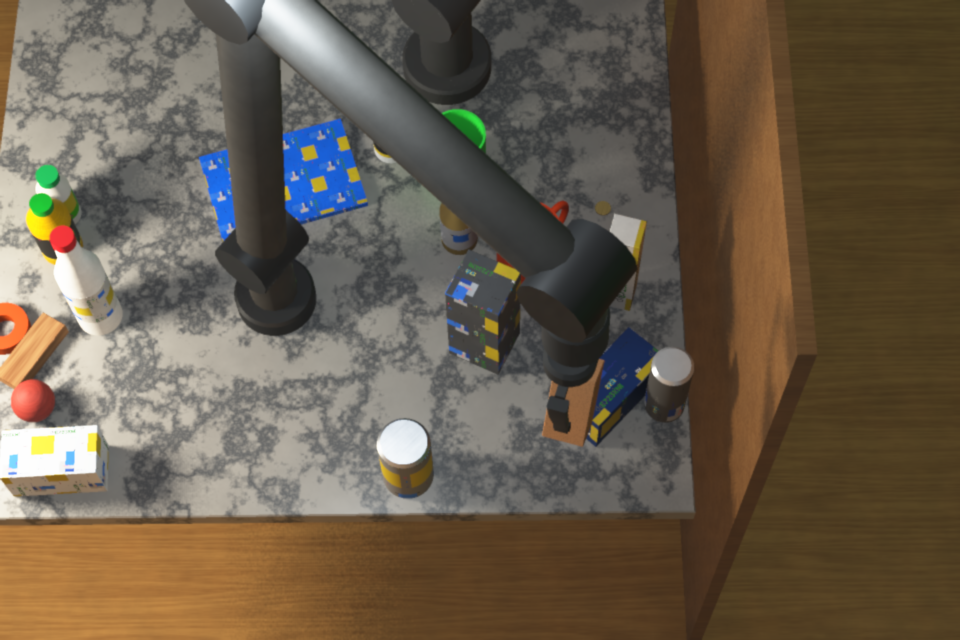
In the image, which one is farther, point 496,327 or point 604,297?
point 496,327

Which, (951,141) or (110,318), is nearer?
(110,318)

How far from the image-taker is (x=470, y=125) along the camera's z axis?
7.918ft

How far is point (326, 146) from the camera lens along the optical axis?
8.126 feet

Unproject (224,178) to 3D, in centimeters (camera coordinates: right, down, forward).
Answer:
(-35.5, -19.7, 245.7)

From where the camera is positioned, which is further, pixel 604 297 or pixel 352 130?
pixel 352 130

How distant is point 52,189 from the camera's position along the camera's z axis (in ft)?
7.732

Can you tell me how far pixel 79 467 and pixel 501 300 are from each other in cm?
57.0

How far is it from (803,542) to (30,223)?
4.456ft

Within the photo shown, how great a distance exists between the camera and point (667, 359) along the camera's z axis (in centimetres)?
220.2

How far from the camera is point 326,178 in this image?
2.455m

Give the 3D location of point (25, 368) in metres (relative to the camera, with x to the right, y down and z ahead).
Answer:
(-0.598, 0.064, 2.326)

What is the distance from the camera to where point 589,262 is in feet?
5.521

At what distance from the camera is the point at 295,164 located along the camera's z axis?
2465mm

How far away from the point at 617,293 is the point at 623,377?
55.7 cm

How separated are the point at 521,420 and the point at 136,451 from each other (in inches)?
19.81

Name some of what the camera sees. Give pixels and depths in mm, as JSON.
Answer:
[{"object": "ball", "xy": [32, 401], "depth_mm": 2275}]

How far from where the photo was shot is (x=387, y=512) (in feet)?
7.425
